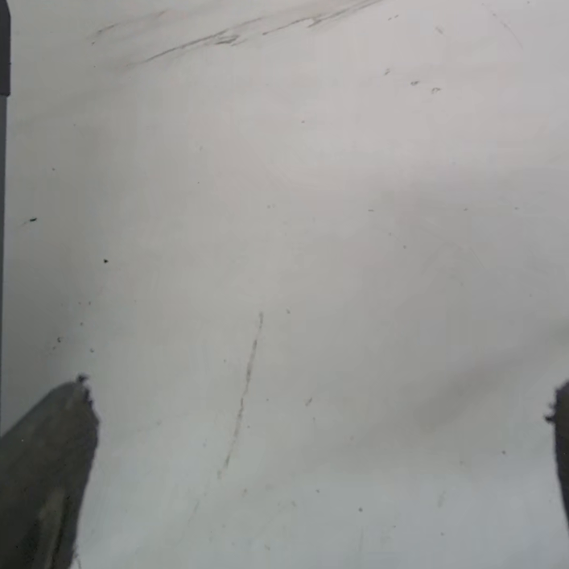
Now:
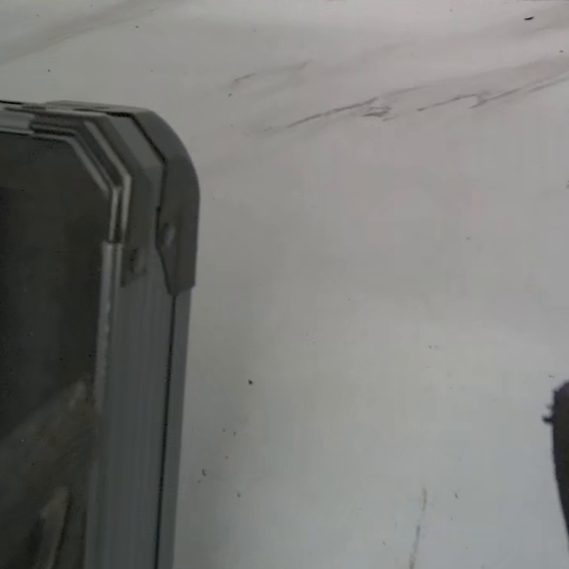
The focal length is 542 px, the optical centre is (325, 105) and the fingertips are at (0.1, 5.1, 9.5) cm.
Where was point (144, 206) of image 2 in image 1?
out of view
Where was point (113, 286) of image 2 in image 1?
out of view
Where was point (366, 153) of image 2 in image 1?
[217, 71]
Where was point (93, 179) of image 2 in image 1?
out of view
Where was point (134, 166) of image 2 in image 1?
out of view
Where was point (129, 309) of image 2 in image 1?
out of view
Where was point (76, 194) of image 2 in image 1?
out of view
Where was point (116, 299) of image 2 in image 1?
out of view
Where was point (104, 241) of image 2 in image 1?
out of view
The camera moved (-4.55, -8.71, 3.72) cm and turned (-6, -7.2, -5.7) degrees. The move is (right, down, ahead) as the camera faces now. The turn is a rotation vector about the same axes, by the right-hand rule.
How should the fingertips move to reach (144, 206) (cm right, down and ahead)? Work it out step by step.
Match in image 1: out of view, so can't triangulate
Estimated depth: about 13.3 cm
Right of the camera: about -4.4 cm
Down from the camera: about 2.3 cm
Offset = (right, down, depth) - fingertips = (-4.4, 2.3, 13.3) - (0.1, 5.1, 9.5) = (-4.5, -2.8, 3.8) cm
Between the fingers? no
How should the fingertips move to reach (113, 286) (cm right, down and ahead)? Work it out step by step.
Match in image 1: out of view, so can't triangulate
Estimated depth: about 12.5 cm
Right of the camera: about -4.9 cm
Down from the camera: about 3.9 cm
Offset = (right, down, depth) - fingertips = (-4.9, 3.9, 12.5) - (0.1, 5.1, 9.5) = (-5.0, -1.2, 3.0) cm
Between the fingers? no
